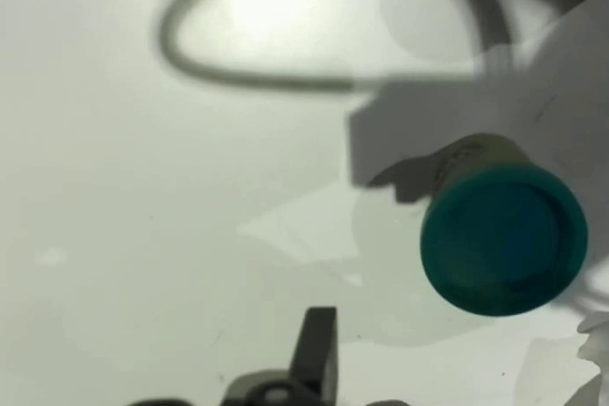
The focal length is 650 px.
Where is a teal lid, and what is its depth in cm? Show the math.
Position in the image: (504, 238)
Opposite edges: (425, 272), (581, 210)
Apparent span = √((581 − 425)² + (272 − 210)²) = 168 px
Physical span ≈ 5.1 cm
Distance = focal length × physical span ÷ apparent span = 650 × 5.1 ÷ 168 = 19.7 cm
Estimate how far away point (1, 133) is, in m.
0.238
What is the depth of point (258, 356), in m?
0.285
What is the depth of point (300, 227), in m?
0.255
